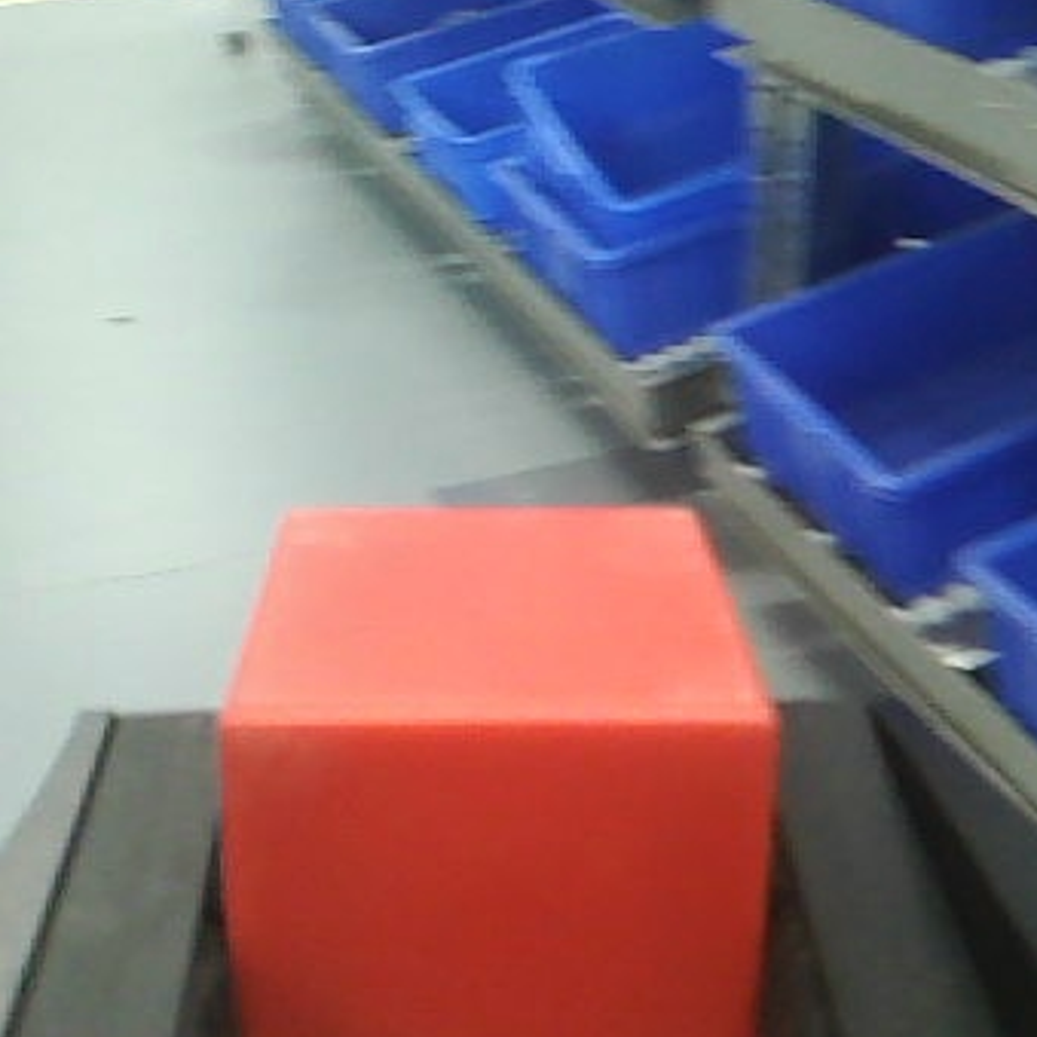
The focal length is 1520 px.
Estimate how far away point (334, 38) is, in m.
2.62
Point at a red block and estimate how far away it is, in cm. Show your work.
Position in the image: (503, 726)
Edge pixels: (224, 839), (768, 834)
Size in pixels = √((768 - 224)² + (839 - 834)²) = 544 px
True size ≈ 3.4 cm
Depth = focal length × true size / size in pixels = 1520 × 3.4 / 544 = 9.5 cm
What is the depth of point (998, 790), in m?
0.10
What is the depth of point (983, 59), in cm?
101.4
